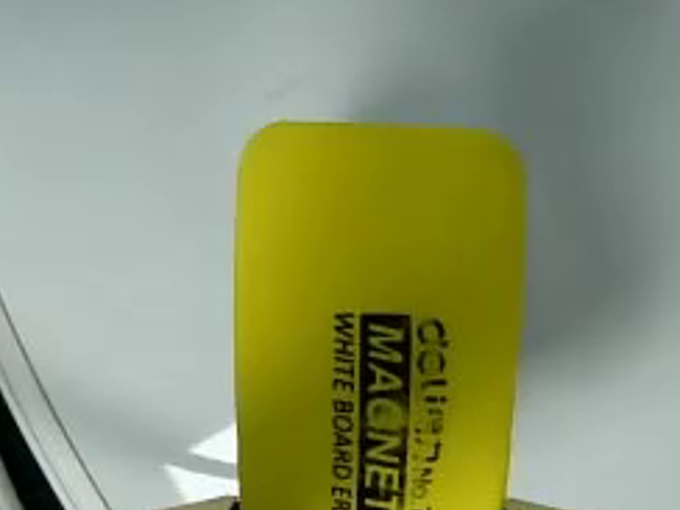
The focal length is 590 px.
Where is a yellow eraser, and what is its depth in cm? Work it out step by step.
Pixel: (383, 241)
Endpoints: (238, 404), (511, 404)
Size in pixels = 511 - 238 = 273 px
Physical size ≈ 4.5 cm
Distance = focal length * physical size / size in pixels = 590 * 4.5 / 273 = 9.7 cm
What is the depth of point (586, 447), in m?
0.173
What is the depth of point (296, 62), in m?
0.179
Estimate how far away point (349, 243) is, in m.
0.091
